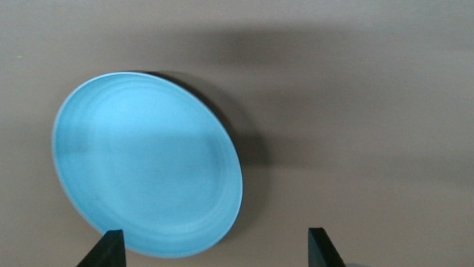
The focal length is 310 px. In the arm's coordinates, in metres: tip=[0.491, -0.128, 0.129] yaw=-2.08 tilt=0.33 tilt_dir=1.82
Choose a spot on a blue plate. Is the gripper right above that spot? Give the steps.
Blue plate: pixel (145, 158)
Spot straight below the gripper: (262, 132)
Error right in the image: about -0.123 m
Error up in the image: about -0.038 m
Image right, in the arm's axes = (cos(yaw), sin(yaw)) = (cos(-2.08), sin(-2.08)) = (-0.487, -0.873)
Image up, in the arm's axes = (-sin(yaw), cos(yaw)) = (0.873, -0.487)
Move = error right * image right + error up * image up = -0.123 * (-0.487, -0.873) + (-0.038) * (0.873, -0.487) = (0.027, 0.126) m
Goal = tip + move = (0.491, -0.128) + (0.027, 0.126) = (0.518, -0.002) m
Distance to move = sqrt(0.027^2 + 0.126^2) = 0.129 m
Lined up (within 0.02 m)? 0.129 >= 0.02, so no
